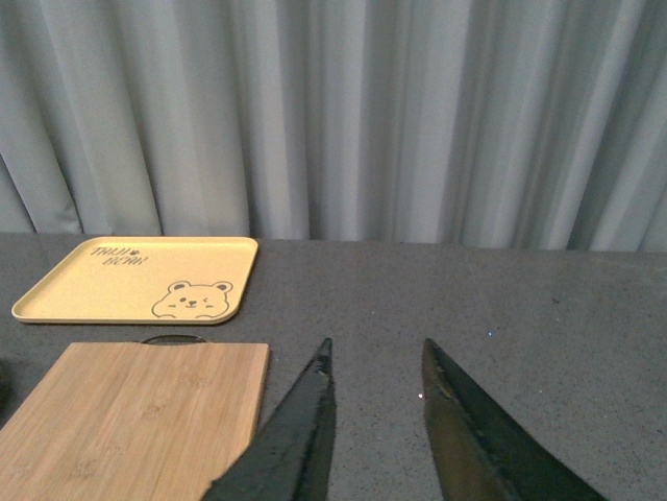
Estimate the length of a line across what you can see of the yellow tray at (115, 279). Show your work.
True size: about 31.5 cm
Edges: (41, 280), (246, 280)
Apparent size = 246 - 41 = 205 px
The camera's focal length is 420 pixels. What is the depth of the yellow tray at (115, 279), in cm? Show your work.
Depth = focal length * true size / apparent size = 420 * 31.5 / 205 = 64.5 cm
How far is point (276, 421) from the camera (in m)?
0.071
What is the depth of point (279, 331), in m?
0.540
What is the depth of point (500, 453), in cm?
6.4
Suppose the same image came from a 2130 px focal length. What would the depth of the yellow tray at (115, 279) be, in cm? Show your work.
Depth = focal length * true size / apparent size = 2130 * 31.5 / 205 = 327.3 cm
